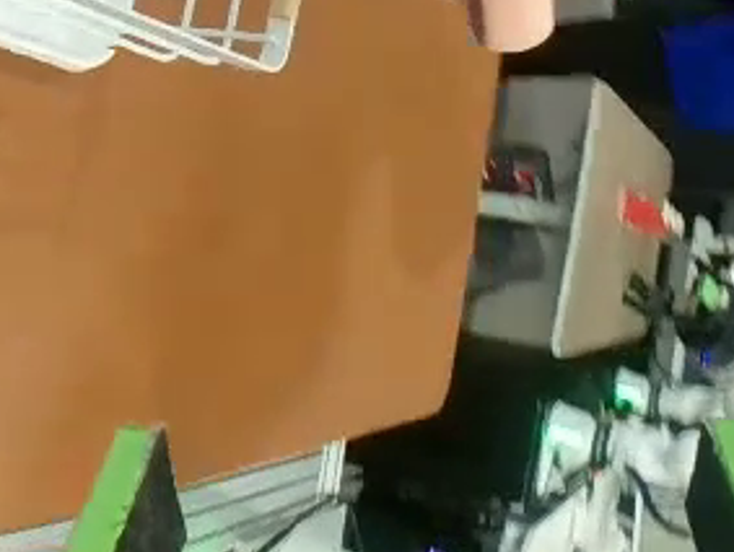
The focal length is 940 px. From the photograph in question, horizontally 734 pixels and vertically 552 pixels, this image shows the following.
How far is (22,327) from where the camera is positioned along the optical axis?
1.731ft

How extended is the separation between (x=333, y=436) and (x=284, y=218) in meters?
0.26

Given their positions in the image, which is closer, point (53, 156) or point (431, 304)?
point (53, 156)

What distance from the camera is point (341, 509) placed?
1155mm

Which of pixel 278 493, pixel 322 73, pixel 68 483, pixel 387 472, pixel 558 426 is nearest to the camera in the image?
pixel 68 483

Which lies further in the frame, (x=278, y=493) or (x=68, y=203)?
(x=278, y=493)

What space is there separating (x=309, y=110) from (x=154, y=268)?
8.78 inches

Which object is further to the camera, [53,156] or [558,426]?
[558,426]

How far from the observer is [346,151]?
0.85 meters

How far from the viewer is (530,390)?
2.15m

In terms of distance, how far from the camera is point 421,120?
0.99 metres

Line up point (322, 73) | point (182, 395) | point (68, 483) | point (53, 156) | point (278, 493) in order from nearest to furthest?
point (53, 156) → point (68, 483) → point (182, 395) → point (322, 73) → point (278, 493)

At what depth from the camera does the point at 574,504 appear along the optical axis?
2.29 metres

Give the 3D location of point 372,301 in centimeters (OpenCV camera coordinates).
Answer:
(0.5, 2.7, 95.6)

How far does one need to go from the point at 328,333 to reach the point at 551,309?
1.54 m

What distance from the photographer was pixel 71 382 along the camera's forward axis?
0.57 metres

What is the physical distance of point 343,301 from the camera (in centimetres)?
89.3

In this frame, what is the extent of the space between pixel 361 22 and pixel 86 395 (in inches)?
16.96

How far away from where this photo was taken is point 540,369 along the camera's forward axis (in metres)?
2.24

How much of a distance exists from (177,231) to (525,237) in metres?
1.83

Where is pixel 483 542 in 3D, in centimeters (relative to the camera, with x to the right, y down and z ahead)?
(30.4, 71.7, 244.0)

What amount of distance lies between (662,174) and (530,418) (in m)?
1.06

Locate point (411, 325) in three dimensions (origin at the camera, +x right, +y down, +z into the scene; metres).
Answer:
(0.049, 0.055, 1.049)
